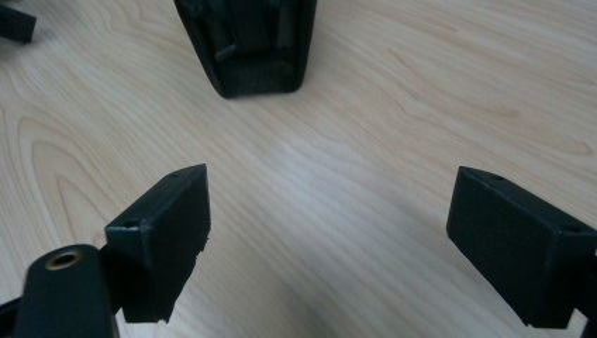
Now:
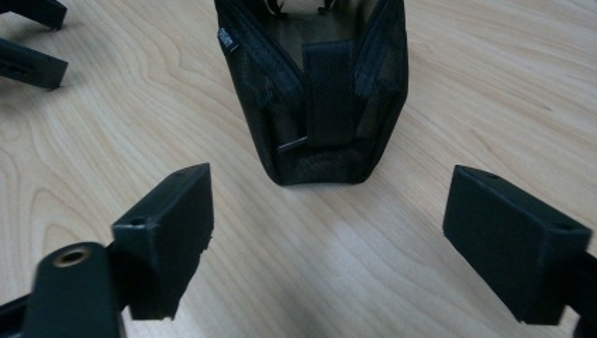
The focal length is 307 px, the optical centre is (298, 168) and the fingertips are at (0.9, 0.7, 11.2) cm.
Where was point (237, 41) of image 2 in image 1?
out of view
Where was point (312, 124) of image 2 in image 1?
[234, 29]
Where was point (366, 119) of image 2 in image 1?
[283, 28]
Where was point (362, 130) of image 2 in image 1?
[282, 39]
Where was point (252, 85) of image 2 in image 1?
[188, 4]
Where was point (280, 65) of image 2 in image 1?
out of view
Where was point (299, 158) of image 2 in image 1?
[236, 68]
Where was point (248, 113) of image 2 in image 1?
[188, 27]
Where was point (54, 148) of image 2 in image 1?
[32, 88]
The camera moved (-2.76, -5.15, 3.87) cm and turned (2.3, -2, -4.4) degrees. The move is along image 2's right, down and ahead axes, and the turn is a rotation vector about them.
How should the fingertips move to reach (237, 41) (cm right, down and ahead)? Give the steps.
Same point in image 1: out of view, so can't triangulate
Estimated depth ≈ 12.6 cm
Right of the camera = (x − centre x) × depth / focal length = (237 − 298) × 12.6 / 307 = -2.5 cm
Down from the camera = (y − centre y) × depth / focal length = (41 − 168) × 12.6 / 307 = -5.2 cm
Offset = (right, down, depth) − fingertips = (-2.5, -5.2, 12.6) − (0.9, 0.7, 11.2) = (-3.4, -5.9, 1.4) cm
Between the fingers? no
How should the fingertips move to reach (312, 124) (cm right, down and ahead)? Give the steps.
Same point in image 1: (234, 29)
Lens distortion: small
Corrected for the turn = (234, 29) rotated by (-2.3, 2, 4.4) degrees = (256, 40)
Parallax in y = 40 − 124 = -84 px
Pixels from centre = 40 − 168 = -128 px
Depth = (focal length × move down − pixels from centre × move ahead) / parallax = (307 × (-5.15) − (-128) × 3.87) / (-84) = (-1581.05 − (-495.36)) / (-84) = -1085.69 / (-84) = 12.9 cm
Right of the camera = (x − centre x) × depth / focal length = (312 − 298) × 12.9 / 307 = 0.6 cm
Down from the camera = (y − centre y) × depth / focal length = (124 − 168) × 12.9 / 307 = -1.8 cm
Offset = (right, down, depth) − fingertips = (0.6, -1.8, 12.9) − (0.9, 0.7, 11.2) = (-0.3, -2.5, 1.7) cm
Between the fingers? no
